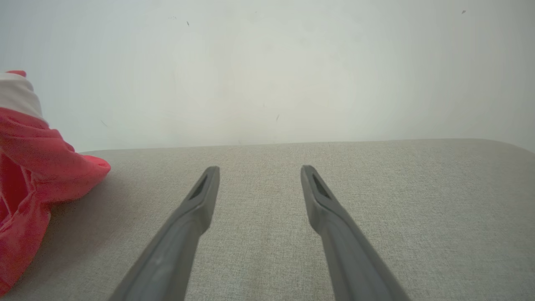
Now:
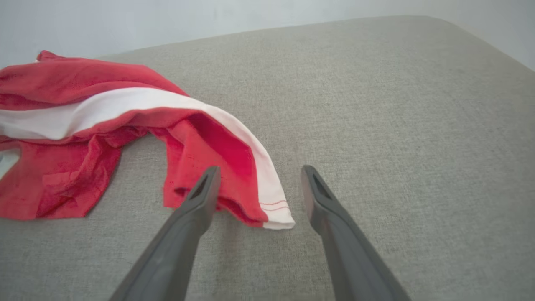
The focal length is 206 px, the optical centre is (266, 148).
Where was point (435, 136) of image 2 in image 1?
out of view
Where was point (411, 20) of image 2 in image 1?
[492, 153]
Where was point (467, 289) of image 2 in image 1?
out of view
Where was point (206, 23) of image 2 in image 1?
[268, 124]
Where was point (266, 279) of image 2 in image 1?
out of view
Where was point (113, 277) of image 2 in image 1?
out of view
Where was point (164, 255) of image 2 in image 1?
on the gripper
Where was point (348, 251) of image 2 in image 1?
on the gripper
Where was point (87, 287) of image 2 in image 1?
out of view
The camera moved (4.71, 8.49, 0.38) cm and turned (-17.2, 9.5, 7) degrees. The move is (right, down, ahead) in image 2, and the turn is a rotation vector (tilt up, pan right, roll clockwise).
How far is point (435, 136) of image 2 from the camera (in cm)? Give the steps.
Match in image 1: out of view, so can't triangulate
Depth ≈ 15.8 cm
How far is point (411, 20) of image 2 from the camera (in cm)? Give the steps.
Match in image 1: (492, 153)
Lens distortion: too large to triangulate
Depth ≈ 32.7 cm
